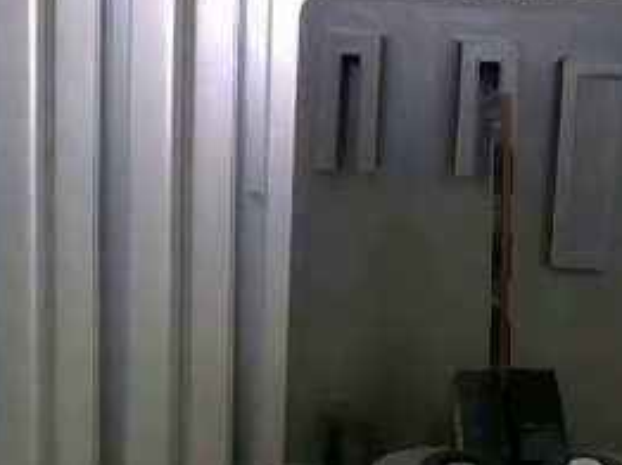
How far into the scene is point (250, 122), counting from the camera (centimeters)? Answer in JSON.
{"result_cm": 27.5}

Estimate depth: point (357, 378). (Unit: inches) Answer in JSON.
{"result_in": 10.9}

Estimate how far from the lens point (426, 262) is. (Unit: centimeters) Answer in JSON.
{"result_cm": 26.8}

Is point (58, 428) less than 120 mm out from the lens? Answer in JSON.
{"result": false}

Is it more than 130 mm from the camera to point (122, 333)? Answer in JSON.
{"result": true}

